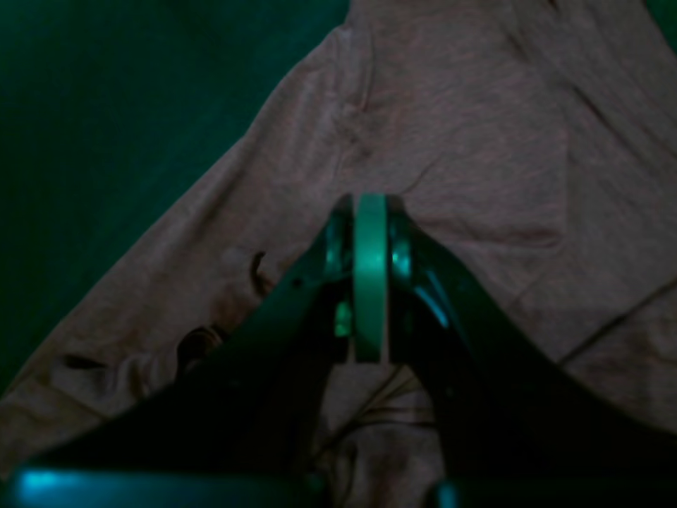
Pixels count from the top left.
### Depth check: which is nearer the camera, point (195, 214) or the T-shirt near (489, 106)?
the T-shirt near (489, 106)

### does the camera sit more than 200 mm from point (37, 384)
yes

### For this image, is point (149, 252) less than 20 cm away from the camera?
no

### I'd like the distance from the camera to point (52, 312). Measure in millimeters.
approx. 272 mm

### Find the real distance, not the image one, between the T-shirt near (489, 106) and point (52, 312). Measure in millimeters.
approx. 293 mm

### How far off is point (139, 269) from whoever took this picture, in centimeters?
approx. 24 cm

